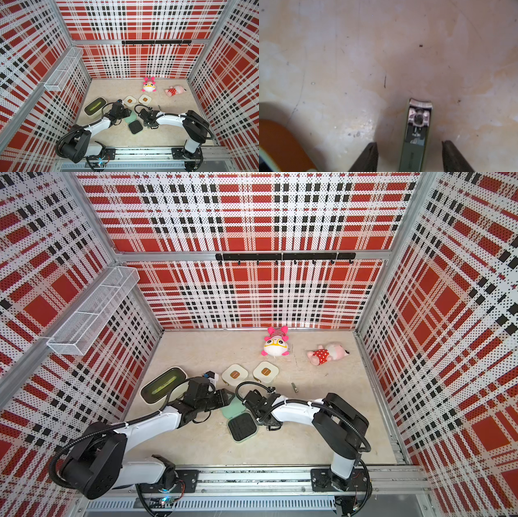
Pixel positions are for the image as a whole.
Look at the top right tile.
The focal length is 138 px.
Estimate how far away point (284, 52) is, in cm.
9.4
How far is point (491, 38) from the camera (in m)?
0.093
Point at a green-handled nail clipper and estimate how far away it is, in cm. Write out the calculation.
Location: (415, 159)
Edges: (401, 148), (425, 152)
Apparent size = sqrt((425 - 401)^2 + (152 - 148)^2) = 24 px
Actual size ≈ 1.7 cm
Distance from the camera = focal length * actual size / apparent size = 138 * 1.7 / 24 = 9.8 cm
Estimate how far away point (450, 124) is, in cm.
10.1
